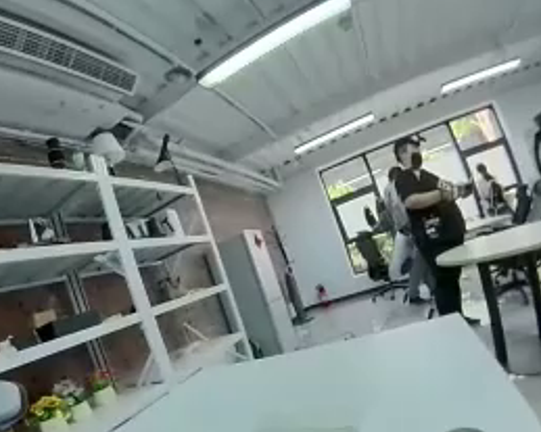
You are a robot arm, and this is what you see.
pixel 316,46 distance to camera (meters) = 3.148
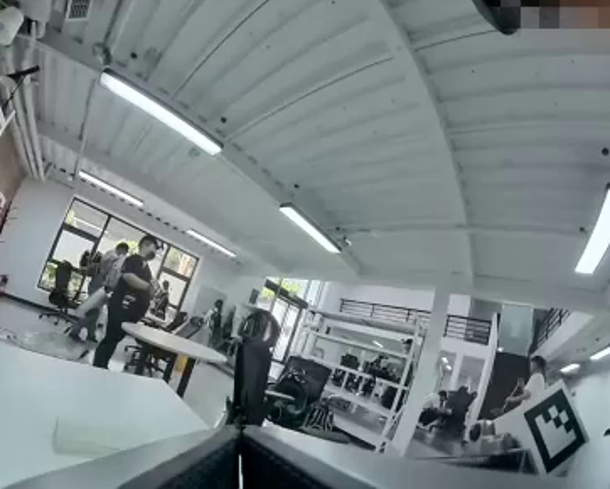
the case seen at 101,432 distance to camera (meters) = 0.269
